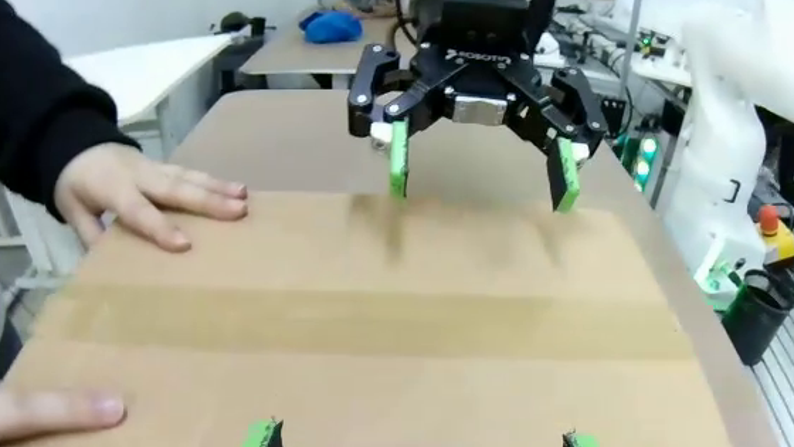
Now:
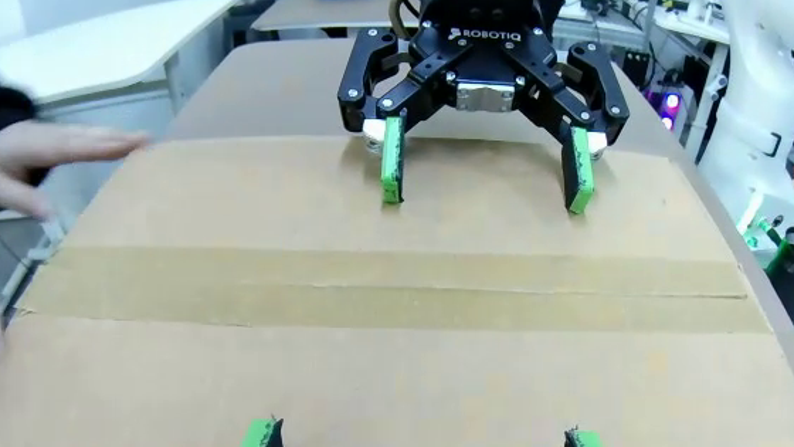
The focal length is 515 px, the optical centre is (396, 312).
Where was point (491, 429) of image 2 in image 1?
[430, 445]
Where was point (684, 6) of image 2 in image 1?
[660, 52]
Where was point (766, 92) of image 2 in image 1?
[726, 141]
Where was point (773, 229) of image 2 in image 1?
[734, 272]
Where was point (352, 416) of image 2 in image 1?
[317, 433]
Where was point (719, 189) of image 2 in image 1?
[680, 236]
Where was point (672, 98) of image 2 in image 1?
[649, 142]
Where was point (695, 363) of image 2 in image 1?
[615, 394]
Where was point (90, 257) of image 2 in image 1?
[95, 293]
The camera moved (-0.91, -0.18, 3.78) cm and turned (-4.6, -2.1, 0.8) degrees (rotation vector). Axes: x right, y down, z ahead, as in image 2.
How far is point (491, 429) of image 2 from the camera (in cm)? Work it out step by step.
Match in image 1: (430, 445)
Lens distortion: small
Corrected for the turn = (430, 445) rotated by (4.6, 2.1, -0.8) degrees = (450, 401)
Disparity in x = 450 − 491 = -41 px
Pixels from centre = 450 − 396 = 54 px
Depth = (focal length × move right − pixels from centre × move ahead) / disparity = (515 × (-0.91) − 54 × 3.78) / (-41) = (-468.65 − 204.12) / (-41) = -672.77 / (-41) = 16.4 cm
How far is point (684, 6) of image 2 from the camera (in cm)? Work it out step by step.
Match in image 1: (660, 52)
Lens distortion: too large to triangulate
Depth by eye ≈ 136.8 cm
